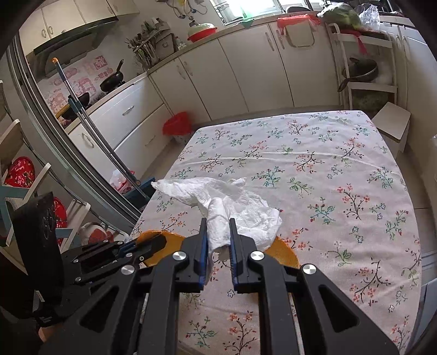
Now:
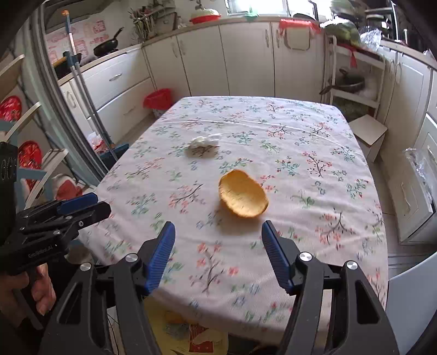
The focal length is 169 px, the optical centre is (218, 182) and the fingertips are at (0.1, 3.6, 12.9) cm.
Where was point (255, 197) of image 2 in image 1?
[288, 261]
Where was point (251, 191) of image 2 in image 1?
[283, 253]
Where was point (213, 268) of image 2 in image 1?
[246, 336]
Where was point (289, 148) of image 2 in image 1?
[322, 185]
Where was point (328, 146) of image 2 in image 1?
[363, 172]
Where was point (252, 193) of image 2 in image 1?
[284, 256]
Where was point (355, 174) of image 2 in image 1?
[394, 204]
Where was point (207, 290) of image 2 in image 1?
[240, 353]
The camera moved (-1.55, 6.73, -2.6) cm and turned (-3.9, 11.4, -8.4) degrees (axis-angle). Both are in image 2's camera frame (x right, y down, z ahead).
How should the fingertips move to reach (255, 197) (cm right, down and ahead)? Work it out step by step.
In image 1: (288, 261)
Lens distortion: too large to triangulate
Depth by eye ≈ 19.9 cm
Right of the camera = (x − centre x) × depth ÷ focal length = (255 − 218) × 19.9 ÷ 169 = 4.4 cm
Down from the camera = (y − centre y) × depth ÷ focal length = (197 − 182) × 19.9 ÷ 169 = 1.8 cm
Offset = (right, down, depth) − fingertips = (4.4, 1.8, 19.9) − (0.1, 3.6, 12.9) = (4.3, -1.8, 7.0) cm
Between the fingers? no
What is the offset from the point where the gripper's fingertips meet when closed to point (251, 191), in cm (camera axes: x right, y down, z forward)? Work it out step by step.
In image 1: (283, 253)
Lens distortion: too large to triangulate
Depth by eye ≈ 20.6 cm
Right of the camera = (x − centre x) × depth ÷ focal length = (251 − 218) × 20.6 ÷ 169 = 4.0 cm
Down from the camera = (y − centre y) × depth ÷ focal length = (191 − 182) × 20.6 ÷ 169 = 1.1 cm
Offset = (right, down, depth) − fingertips = (4.0, 1.1, 20.6) − (0.1, 3.6, 12.9) = (3.9, -2.5, 7.7) cm
Between the fingers? no
